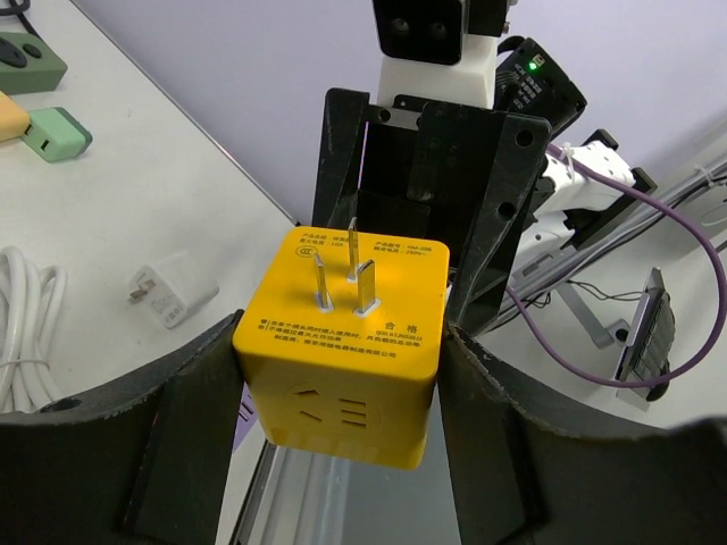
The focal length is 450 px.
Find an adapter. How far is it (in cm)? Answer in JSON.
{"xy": [336, 340], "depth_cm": 12.3}
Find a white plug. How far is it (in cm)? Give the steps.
Position in the image: (173, 286)
Edge pixels: (148, 265), (193, 312)
Size in the image = sqrt((193 - 148)**2 + (312 - 265)**2) = 65 px
Real size ~ 5.5 cm
Depth = focal length * real size / size in the image = 450 * 5.5 / 65 = 38.1 cm
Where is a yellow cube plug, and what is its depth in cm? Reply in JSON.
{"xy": [21, 119], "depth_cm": 36.7}
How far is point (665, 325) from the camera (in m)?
0.685
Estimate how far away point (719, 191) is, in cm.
70.1
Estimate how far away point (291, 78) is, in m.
0.704
